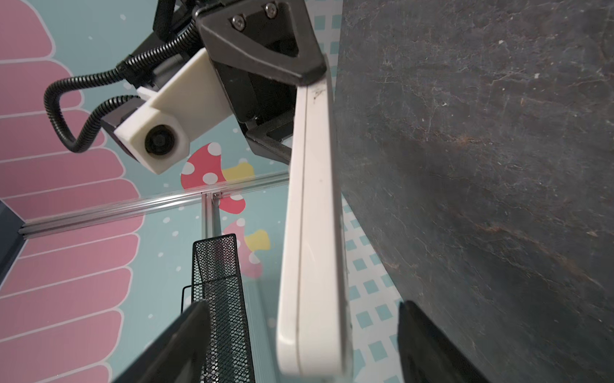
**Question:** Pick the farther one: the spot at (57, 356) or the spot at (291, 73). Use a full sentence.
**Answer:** Between the spot at (57, 356) and the spot at (291, 73), the one lying at greater depth is the spot at (57, 356).

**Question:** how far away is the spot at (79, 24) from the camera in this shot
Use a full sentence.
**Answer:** From where the picture was taken, the spot at (79, 24) is about 473 millimetres away.

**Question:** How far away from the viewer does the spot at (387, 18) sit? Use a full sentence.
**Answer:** The picture puts the spot at (387, 18) at a depth of 420 millimetres.

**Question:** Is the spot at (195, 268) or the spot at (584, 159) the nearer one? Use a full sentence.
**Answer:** Comparing the spot at (195, 268) and the spot at (584, 159), the smaller distance from the camera belongs to the spot at (584, 159).

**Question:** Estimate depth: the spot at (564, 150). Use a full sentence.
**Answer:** The spot at (564, 150) has a depth from the camera of 232 millimetres.

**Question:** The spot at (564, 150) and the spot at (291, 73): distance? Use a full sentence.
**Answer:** In the real scene, the spot at (564, 150) and the spot at (291, 73) are separated by 277 millimetres, point to point.

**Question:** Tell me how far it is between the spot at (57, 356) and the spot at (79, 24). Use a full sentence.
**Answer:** The direct distance between the spot at (57, 356) and the spot at (79, 24) works out to 651 millimetres.

